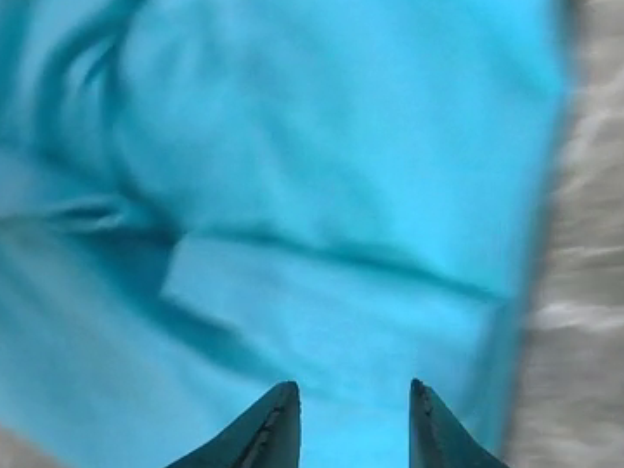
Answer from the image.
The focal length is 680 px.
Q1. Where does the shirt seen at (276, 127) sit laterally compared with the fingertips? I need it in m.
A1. Should be 0.025 meters left.

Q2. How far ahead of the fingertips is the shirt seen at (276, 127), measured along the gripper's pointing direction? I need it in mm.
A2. 87 millimeters in the pointing direction.

